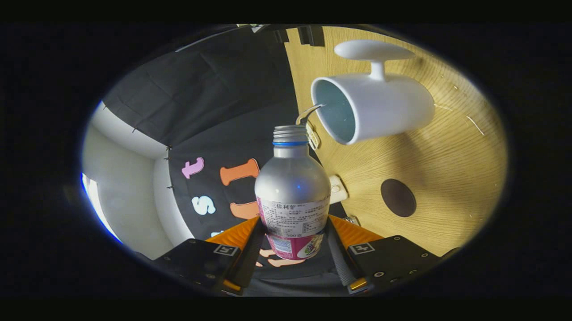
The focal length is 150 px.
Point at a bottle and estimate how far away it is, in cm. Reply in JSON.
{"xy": [292, 187], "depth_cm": 9.5}
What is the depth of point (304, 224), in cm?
10.3
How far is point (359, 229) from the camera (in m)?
0.098
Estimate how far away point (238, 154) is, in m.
0.798
